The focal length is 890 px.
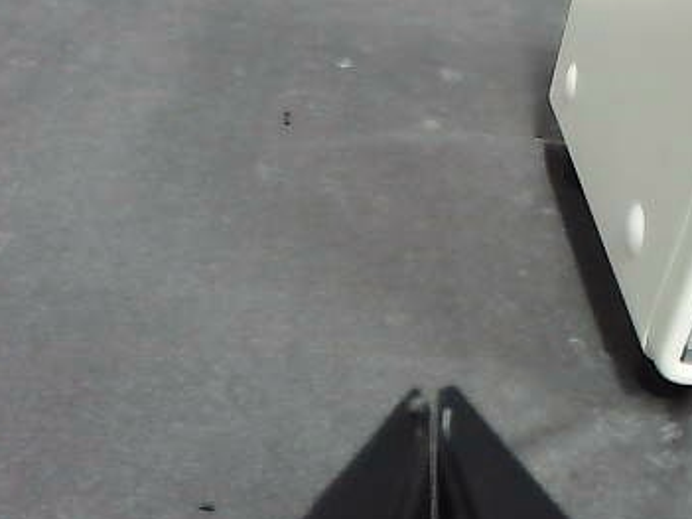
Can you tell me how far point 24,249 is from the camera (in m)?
0.352

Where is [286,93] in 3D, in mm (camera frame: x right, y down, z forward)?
(-32, -90, 485)

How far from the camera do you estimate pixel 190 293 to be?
33.9 centimetres

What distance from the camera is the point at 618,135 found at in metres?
0.337

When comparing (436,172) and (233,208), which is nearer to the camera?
(233,208)

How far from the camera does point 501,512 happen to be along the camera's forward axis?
86 millimetres

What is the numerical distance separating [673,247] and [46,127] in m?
0.291

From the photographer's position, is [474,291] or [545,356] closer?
[545,356]

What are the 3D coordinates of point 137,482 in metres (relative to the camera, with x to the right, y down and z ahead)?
(-0.059, 0.063, 0.269)

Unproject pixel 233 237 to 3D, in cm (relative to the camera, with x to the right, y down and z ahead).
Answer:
(-4.5, -0.9, 37.1)

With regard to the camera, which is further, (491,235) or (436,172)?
(436,172)

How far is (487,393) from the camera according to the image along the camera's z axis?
12.20 inches

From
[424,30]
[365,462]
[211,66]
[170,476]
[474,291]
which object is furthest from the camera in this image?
[424,30]

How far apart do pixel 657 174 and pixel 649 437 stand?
0.089 m

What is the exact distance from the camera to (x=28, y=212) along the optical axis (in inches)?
14.62

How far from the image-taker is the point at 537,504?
0.088m

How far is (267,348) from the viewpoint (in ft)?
1.046

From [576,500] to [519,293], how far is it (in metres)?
0.102

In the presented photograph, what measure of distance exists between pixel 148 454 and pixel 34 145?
0.192 meters

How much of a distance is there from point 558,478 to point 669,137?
0.115 meters

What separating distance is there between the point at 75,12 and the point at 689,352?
0.417m

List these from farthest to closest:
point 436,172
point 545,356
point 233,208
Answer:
point 436,172 → point 233,208 → point 545,356

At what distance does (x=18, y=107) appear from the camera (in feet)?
1.449
